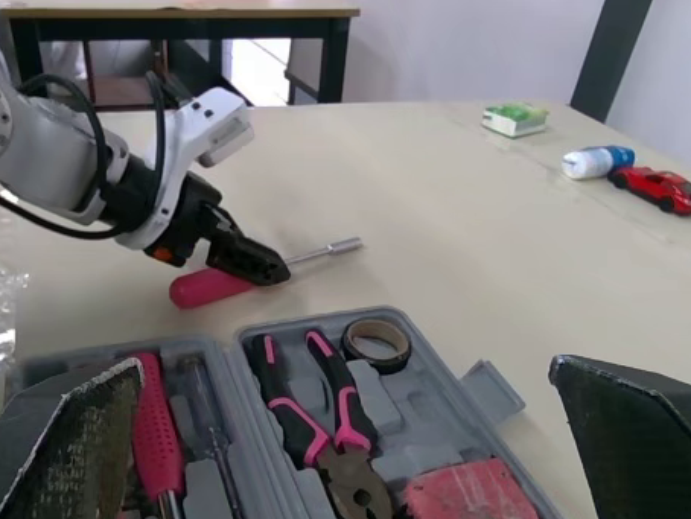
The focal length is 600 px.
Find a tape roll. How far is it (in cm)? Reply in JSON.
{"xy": [373, 329], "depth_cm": 38.2}
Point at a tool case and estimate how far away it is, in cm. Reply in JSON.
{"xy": [434, 417], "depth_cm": 32.6}
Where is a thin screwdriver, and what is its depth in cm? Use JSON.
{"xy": [197, 288], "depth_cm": 41.0}
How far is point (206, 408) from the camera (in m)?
0.328
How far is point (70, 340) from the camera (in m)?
0.382
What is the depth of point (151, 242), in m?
0.387
